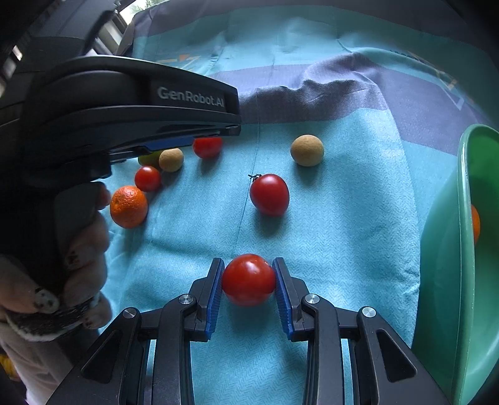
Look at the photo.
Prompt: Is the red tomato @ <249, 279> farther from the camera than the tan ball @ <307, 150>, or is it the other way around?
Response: tan ball

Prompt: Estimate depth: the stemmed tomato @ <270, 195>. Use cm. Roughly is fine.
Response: 13

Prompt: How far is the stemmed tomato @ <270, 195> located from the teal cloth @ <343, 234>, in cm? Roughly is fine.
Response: 6

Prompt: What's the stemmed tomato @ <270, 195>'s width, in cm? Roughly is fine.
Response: 3

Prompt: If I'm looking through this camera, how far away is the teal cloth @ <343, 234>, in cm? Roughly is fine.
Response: 12

